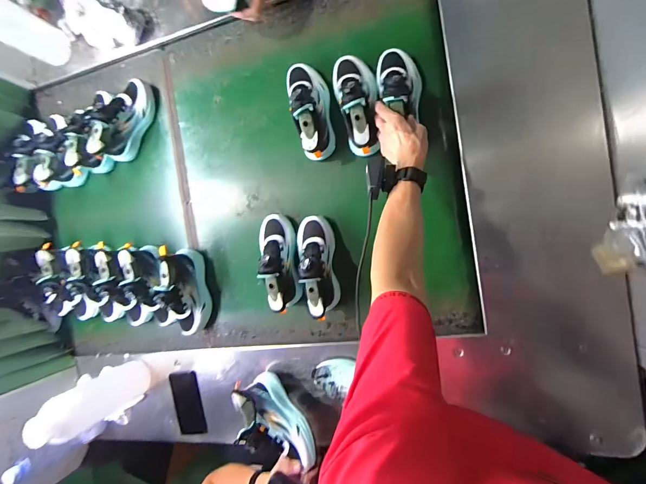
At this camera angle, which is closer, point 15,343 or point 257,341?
point 257,341

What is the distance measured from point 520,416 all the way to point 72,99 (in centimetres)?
131.1

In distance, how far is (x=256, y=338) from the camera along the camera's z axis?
0.805 m

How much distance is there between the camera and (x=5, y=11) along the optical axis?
2.489 ft

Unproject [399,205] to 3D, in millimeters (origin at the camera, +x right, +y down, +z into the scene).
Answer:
(111, -52, 462)

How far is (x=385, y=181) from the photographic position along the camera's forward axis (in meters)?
0.509

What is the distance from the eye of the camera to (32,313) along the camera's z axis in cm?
92.9

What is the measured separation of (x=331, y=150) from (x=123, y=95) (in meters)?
0.552

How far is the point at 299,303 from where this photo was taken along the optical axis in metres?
0.771

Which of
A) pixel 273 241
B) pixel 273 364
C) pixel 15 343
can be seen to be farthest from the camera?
pixel 15 343

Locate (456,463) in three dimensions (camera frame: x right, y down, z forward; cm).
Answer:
(9.1, 15.1, 21.7)

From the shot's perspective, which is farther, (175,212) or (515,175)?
(175,212)

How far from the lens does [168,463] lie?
1.382 m

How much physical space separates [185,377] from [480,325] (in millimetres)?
744

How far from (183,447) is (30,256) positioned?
39.64 inches

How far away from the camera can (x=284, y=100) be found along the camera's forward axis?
75.8cm

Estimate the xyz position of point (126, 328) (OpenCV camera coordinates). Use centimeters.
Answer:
(-56.8, 25.1, 92.0)

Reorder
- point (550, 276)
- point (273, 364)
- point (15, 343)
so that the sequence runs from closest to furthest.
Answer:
point (550, 276)
point (273, 364)
point (15, 343)

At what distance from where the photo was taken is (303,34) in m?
0.731

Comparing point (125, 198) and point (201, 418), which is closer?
point (201, 418)

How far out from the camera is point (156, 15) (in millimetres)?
807

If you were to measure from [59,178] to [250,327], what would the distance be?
2.287ft

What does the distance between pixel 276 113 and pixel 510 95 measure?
0.493 metres
